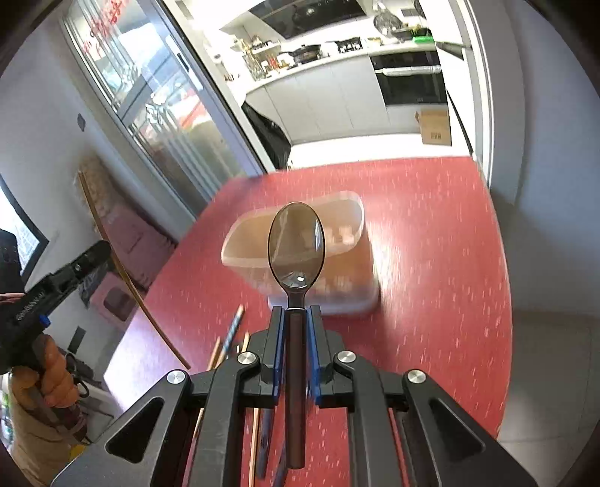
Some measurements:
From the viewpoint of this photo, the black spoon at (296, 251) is 13.6 centimetres away.
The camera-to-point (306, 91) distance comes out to 166.2 centimetres.
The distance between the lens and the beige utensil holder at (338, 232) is 26.4 centimetres.
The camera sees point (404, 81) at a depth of 120.5 centimetres.
